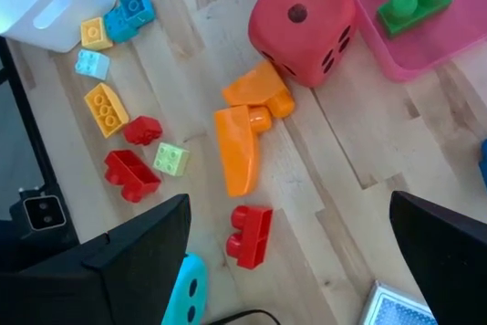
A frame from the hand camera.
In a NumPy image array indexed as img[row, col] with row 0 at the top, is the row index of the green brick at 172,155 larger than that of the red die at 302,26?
yes
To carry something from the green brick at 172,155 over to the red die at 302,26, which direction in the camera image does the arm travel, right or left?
right
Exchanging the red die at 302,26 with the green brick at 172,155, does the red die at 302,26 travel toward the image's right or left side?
left
